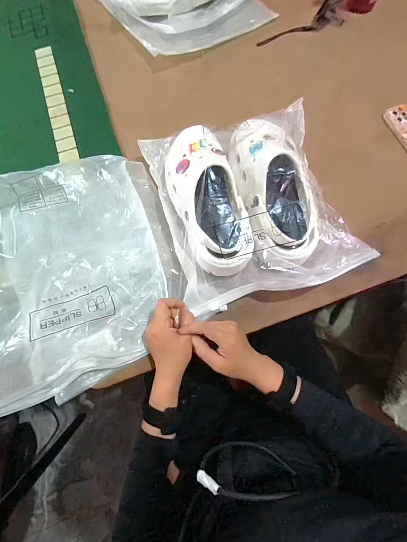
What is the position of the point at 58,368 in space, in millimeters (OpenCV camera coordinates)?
(-207, 138, 355)

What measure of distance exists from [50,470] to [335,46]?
150.4cm

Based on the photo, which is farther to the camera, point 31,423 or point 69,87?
point 31,423

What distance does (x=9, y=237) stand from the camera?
0.408 m

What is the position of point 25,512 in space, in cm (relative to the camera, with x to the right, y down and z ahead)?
(-61.6, 83.6, 86.4)

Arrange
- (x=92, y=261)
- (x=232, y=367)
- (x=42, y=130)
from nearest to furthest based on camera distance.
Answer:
(x=232, y=367) < (x=92, y=261) < (x=42, y=130)

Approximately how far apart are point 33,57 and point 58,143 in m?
0.246

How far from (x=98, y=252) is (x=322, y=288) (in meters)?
0.380

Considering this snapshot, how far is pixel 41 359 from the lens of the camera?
36.1 centimetres

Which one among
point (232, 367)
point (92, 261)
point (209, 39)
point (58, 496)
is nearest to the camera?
point (232, 367)

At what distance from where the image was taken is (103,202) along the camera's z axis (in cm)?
44.0

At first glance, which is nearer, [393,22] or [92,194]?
[92,194]

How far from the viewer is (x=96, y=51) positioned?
1.883ft

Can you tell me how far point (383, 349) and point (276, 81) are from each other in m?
0.666

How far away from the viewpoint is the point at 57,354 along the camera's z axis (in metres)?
0.356

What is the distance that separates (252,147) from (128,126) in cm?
28.8

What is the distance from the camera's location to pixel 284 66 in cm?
55.2

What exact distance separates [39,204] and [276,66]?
57.1 centimetres

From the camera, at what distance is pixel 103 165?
448 mm

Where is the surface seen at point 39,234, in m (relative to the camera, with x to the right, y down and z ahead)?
(-0.277, -0.062, 0.420)

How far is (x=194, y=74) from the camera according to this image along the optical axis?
55.0 cm

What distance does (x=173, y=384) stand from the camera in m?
0.355
